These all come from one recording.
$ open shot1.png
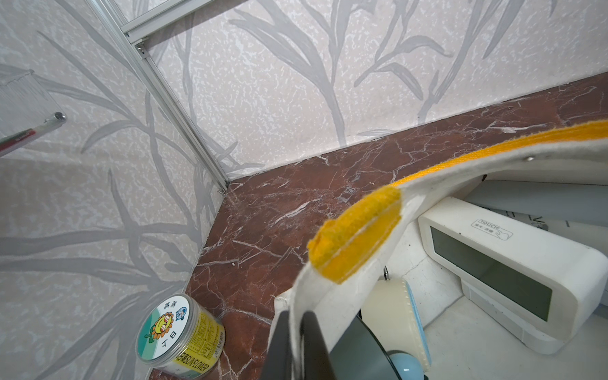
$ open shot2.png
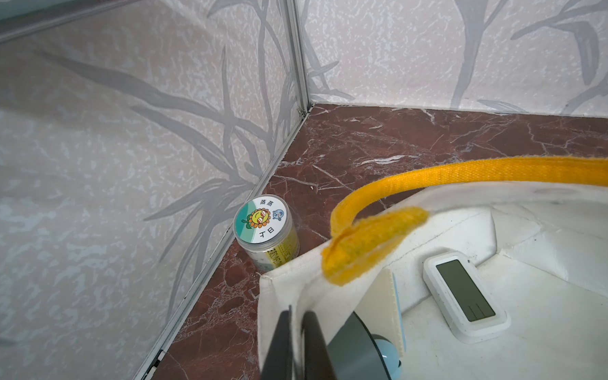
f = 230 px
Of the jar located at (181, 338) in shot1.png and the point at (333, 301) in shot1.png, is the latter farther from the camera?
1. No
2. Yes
1.
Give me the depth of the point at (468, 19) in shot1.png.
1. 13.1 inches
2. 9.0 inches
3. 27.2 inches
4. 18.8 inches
4.
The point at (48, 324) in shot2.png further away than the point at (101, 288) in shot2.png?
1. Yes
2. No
2.
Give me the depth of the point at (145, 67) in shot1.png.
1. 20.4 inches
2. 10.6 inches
1.
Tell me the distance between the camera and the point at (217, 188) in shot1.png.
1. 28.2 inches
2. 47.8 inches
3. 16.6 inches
1.
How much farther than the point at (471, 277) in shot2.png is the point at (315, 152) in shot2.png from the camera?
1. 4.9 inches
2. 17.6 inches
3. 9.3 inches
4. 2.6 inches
3.
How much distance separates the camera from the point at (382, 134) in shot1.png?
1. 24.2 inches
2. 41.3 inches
1.
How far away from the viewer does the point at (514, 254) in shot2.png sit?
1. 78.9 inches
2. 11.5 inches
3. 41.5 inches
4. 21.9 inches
2.
